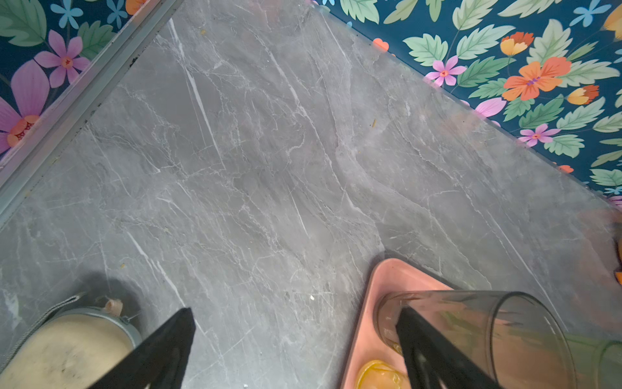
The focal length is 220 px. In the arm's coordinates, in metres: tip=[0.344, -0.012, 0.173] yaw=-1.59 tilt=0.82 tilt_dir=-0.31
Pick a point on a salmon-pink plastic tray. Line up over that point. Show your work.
Salmon-pink plastic tray: at (396, 276)
Going straight down, the gripper lands at: (258, 289)
Offset right in the picture ≈ 0.177 m
Offset up in the picture ≈ 0.011 m
Picture right, in the arm's axes = (cos(yaw), sin(yaw)) = (cos(-1.59), sin(-1.59)) = (-0.019, -1.000)
Picture up, in the arm's axes = (-sin(yaw), cos(yaw)) = (1.000, -0.019)
Move = offset right × picture right + offset up × picture up = 0.177 × (-0.019, -1.000) + 0.011 × (1.000, -0.019) = (0.008, -0.177) m
Goal = tip + move = (0.344, -0.012) + (0.008, -0.177) = (0.352, -0.189) m
Length of the move = √(0.008² + (-0.177)²) = 0.177 m
Lined up already (within 0.02 m)? 0.177 ≥ 0.02, so no
